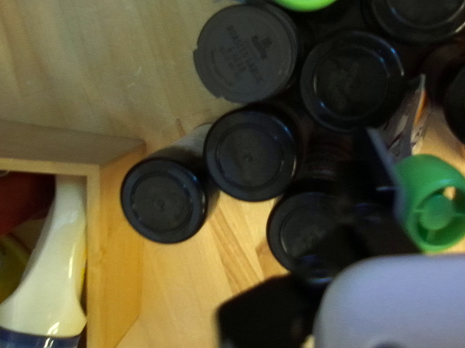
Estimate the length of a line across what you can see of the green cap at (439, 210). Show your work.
Physical size ≈ 3.2 cm
Edges: (403, 159), (460, 239)
Apparent size = √((460 − 403)² + (239 − 159)²) = 98 px
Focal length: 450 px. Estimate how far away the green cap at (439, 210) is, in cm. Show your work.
Depth = focal length × physical size ÷ apparent size = 450 × 3.2 ÷ 98 = 14.7 cm
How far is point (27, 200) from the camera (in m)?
0.290
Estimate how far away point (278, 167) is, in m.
0.195
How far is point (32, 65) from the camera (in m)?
0.328
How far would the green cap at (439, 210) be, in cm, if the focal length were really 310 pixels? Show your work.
Depth = focal length × physical size ÷ apparent size = 310 × 3.2 ÷ 98 = 10.1 cm
